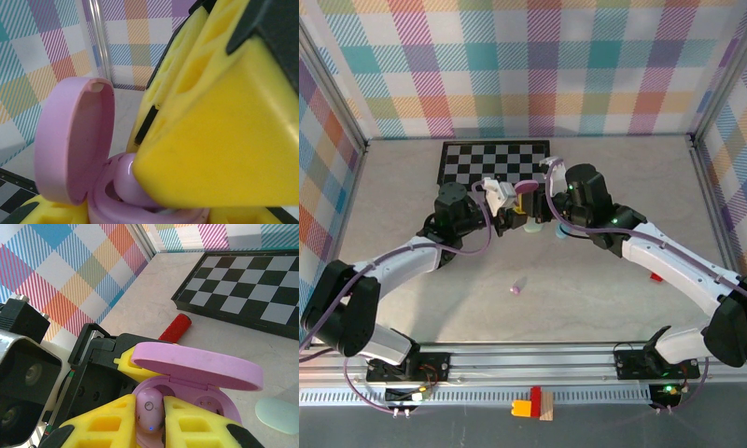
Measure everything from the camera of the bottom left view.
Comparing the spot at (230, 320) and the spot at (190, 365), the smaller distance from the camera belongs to the spot at (190, 365).
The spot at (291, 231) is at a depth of 16.5 inches.
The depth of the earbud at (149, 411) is 3.2 inches.
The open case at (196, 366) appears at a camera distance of 2.7 inches.
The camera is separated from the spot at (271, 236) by 17.8 inches.
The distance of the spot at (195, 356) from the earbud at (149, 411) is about 1.3 inches.
